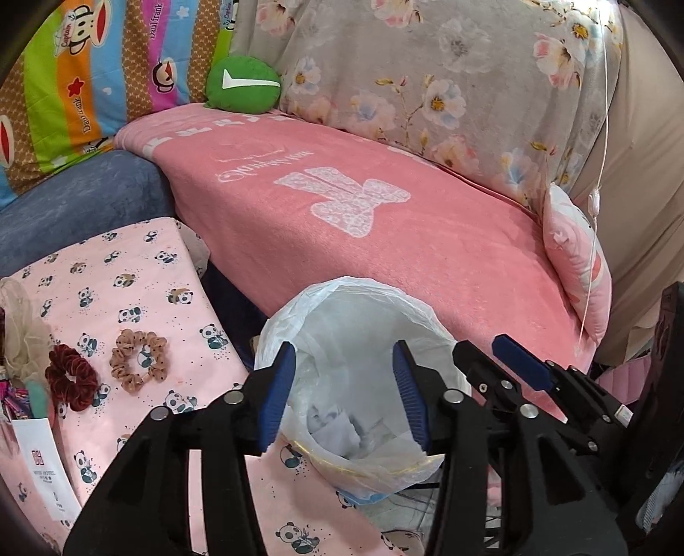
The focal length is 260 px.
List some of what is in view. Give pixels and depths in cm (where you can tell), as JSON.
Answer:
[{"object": "panda-print counter", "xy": [141, 265], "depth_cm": 30.4}, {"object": "lined trash bin", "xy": [355, 325], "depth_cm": 39.2}, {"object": "white printed card", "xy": [43, 466]}, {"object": "dark red scrunchie", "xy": [71, 381]}, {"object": "pink blanket", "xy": [428, 240], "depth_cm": 45.6}, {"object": "tan scrunchie", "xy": [139, 362], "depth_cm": 21.2}]

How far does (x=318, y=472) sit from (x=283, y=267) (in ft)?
1.076

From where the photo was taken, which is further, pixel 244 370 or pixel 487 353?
pixel 487 353

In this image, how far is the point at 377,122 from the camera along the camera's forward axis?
34.19 inches

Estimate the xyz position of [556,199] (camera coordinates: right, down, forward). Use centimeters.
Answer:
(62.9, -23.1, 55.7)

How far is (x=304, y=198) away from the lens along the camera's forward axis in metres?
0.438

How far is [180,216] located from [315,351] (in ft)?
1.732

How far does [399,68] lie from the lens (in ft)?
2.231

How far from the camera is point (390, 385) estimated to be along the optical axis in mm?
416

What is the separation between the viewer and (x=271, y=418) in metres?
0.081

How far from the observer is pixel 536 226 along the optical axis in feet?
2.304

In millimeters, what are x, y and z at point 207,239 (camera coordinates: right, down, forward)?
(-309, -88, 543)

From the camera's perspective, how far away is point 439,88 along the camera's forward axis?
666 mm

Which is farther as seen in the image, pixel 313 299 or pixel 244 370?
pixel 313 299

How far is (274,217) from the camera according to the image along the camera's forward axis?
0.408 meters

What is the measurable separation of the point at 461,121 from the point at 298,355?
855 mm

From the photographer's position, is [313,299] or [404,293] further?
[404,293]

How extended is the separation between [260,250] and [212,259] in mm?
198
